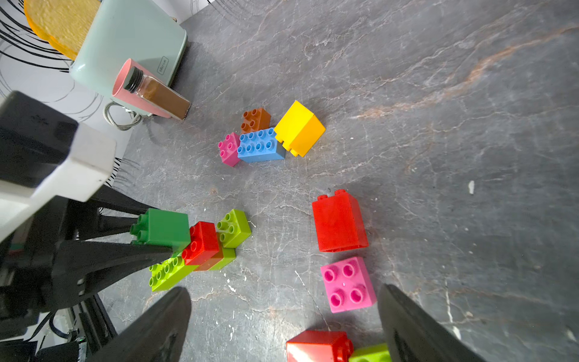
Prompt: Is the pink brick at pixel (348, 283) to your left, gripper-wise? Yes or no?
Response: no

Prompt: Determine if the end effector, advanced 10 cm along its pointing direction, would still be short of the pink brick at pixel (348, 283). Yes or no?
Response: no

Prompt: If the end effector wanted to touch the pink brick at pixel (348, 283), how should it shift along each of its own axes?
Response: 4.8 cm right, 4.7 cm down, 4.3 cm forward

